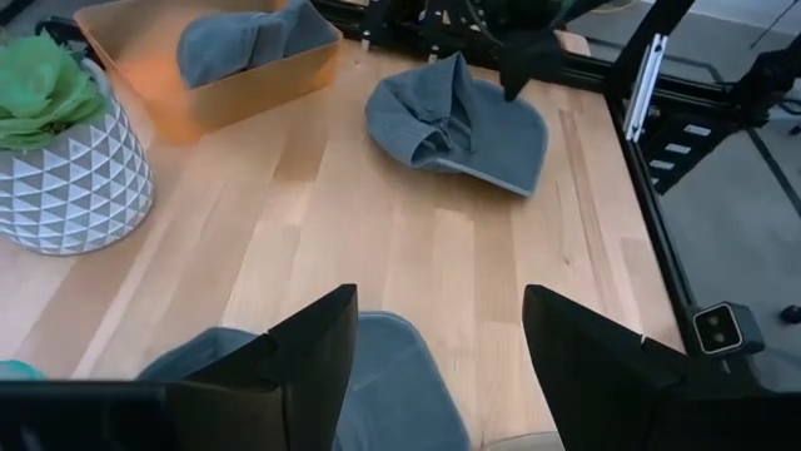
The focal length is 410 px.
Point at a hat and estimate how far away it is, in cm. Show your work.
Location: (413, 113)
Opposite edges: (372, 95), (546, 137)
Size in pixels = √((546 - 372)² + (137 - 95)²) = 179 px
Real size ≈ 23.1 cm
Distance = focal length × real size / size in pixels = 410 × 23.1 / 179 = 52.9 cm
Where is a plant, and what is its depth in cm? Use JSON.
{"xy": [51, 95], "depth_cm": 28.5}
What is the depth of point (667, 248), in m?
0.51
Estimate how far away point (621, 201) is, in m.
0.55
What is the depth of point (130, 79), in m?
0.51
